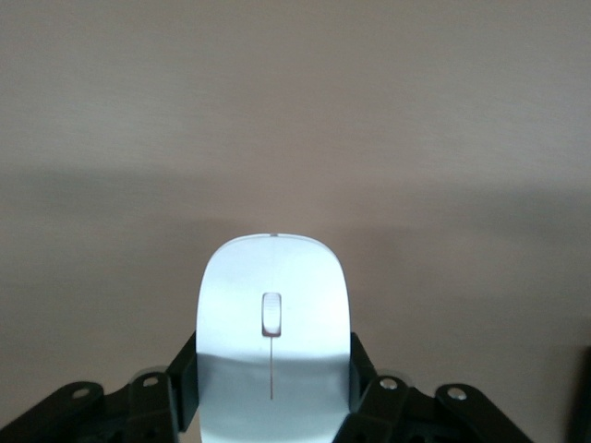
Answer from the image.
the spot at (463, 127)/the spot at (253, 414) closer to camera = spot at (253, 414)
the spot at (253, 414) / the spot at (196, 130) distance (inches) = 7
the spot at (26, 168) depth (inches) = 9
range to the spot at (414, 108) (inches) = 9
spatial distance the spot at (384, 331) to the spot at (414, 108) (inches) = 6
